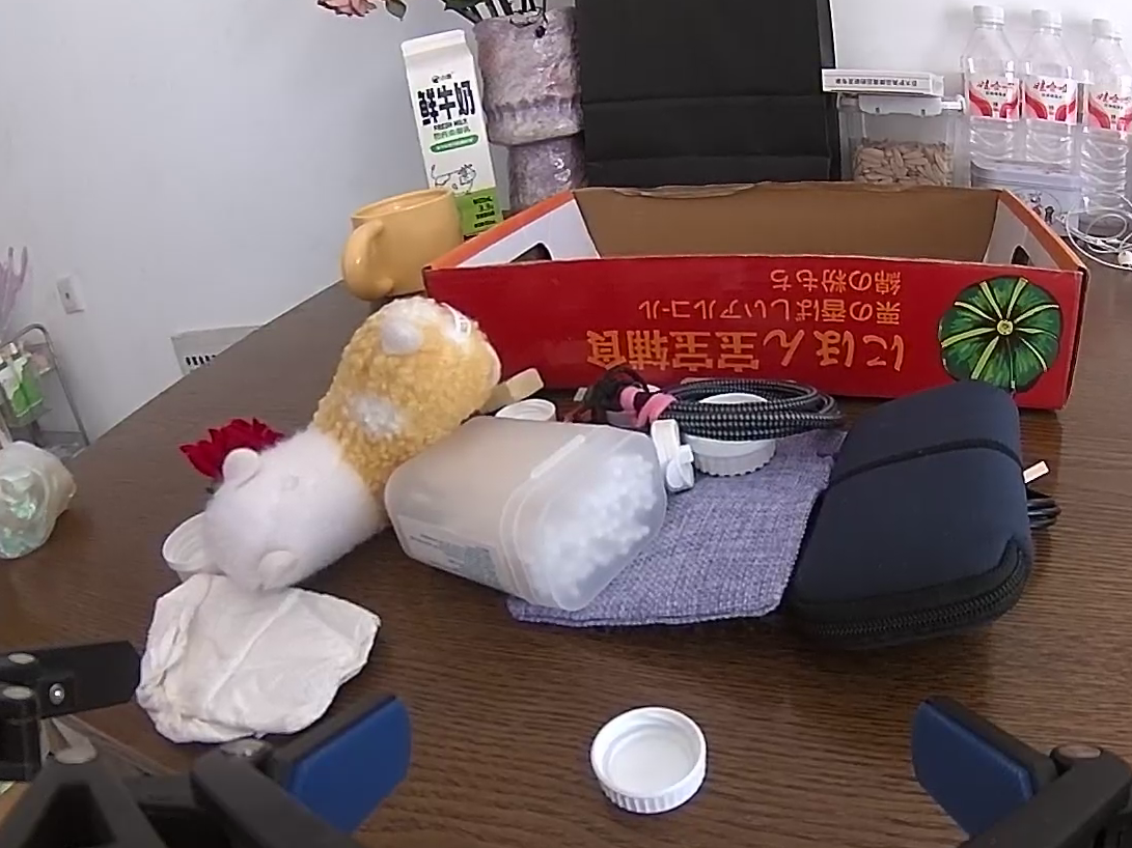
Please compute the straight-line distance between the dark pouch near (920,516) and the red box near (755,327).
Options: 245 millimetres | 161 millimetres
161 millimetres
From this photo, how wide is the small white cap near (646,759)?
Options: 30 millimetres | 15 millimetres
30 millimetres
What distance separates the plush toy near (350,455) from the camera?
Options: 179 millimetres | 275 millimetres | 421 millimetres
275 millimetres
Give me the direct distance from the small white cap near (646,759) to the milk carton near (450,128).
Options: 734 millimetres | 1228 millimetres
734 millimetres
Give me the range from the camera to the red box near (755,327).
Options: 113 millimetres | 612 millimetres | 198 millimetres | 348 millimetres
348 millimetres
